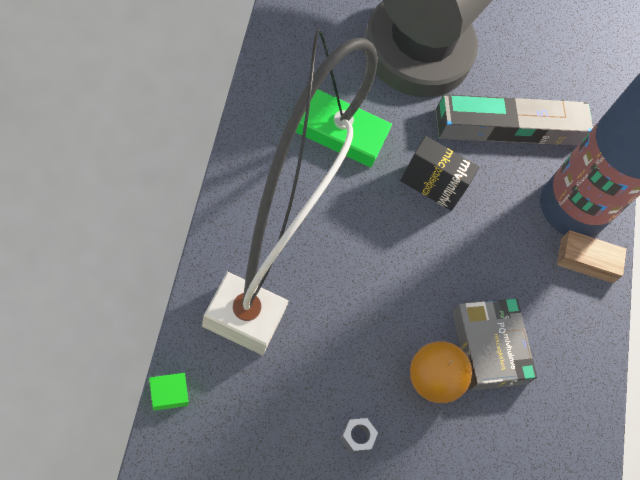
- Check if the spot at pixel <146, 406> is closer to camera than the spot at pixel <605, 8>. Yes or no?
- yes
- What's the distance to the block @ <168, 391> from the camera position in cm?
- 92.8 centimeters
- If I'm looking through this camera, how far away is the spot at pixel <497, 171> in cm?
- 112.2 centimeters
- How far away from the viewer does the box @ <494, 343> sit in cm?
- 99.7 centimeters
